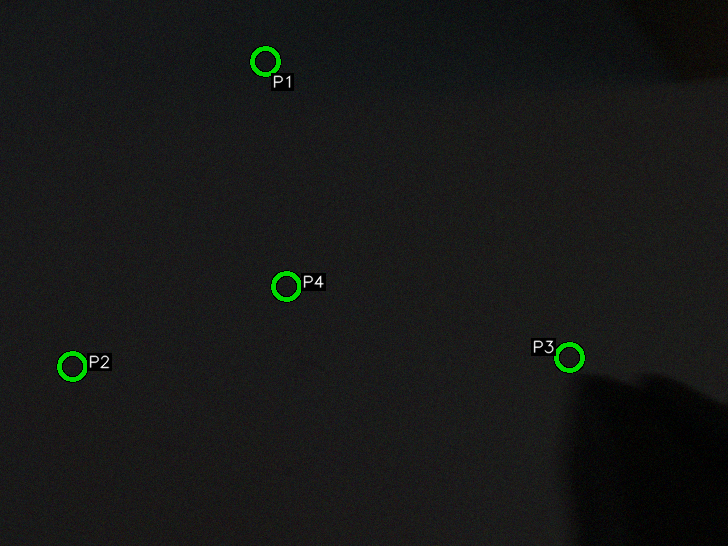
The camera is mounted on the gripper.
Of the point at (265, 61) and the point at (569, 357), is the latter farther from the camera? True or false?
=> false
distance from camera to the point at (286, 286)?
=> It's 12.8 inches away.
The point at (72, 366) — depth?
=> It's 12.0 inches away.
